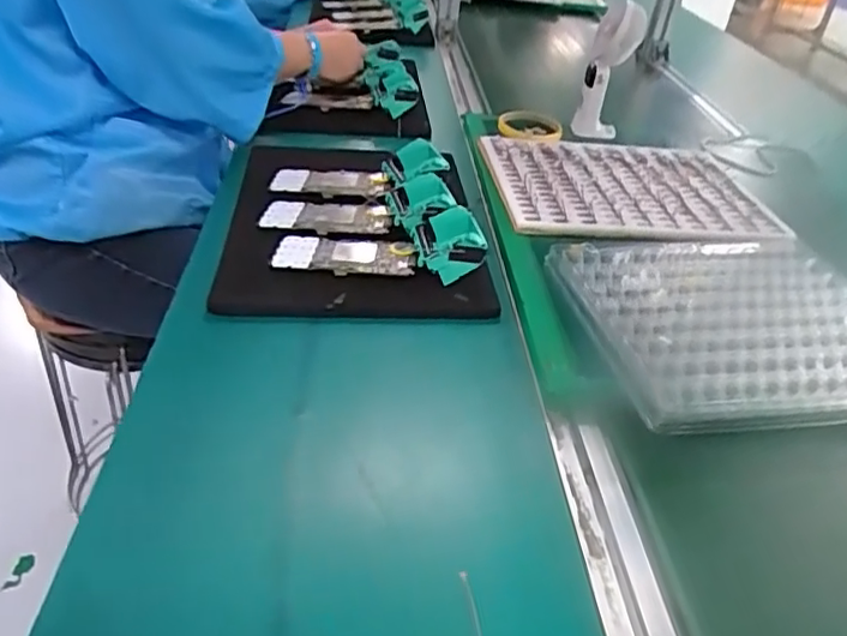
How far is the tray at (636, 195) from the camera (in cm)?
81.7
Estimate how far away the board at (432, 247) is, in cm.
63.6
